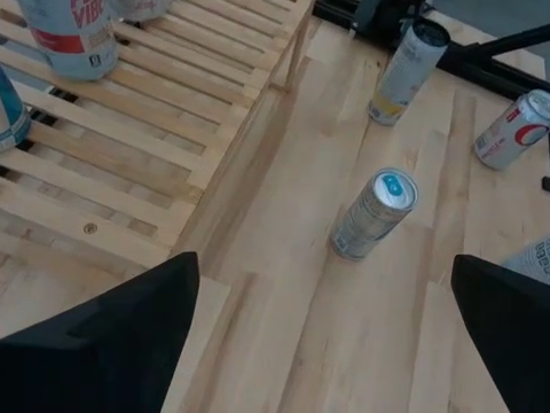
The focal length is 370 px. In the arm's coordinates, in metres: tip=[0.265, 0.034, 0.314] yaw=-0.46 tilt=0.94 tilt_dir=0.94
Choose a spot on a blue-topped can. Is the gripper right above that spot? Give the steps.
Blue-topped can: at (374, 215)
Going straight down, the gripper lands at: (242, 398)
Gap right in the image ~ 0.110 m
Gap up in the image ~ 0.158 m
Image right, in the arm's axes = (cos(yaw), sin(yaw)) = (cos(-0.46), sin(-0.46)) = (0.896, -0.444)
Image up, in the arm's axes = (-sin(yaw), cos(yaw)) = (0.444, 0.896)
Move = gap right * image right + gap up * image up = 0.110 * (0.896, -0.444) + 0.158 * (0.444, 0.896) = (0.169, 0.093) m
Goal = tip + move = (0.265, 0.034) + (0.169, 0.093) = (0.434, 0.127) m
Length of the move = sqrt(0.169**2 + 0.093**2) = 0.193 m
Lined up (within 0.02 m)? 0.193 >= 0.02, so no
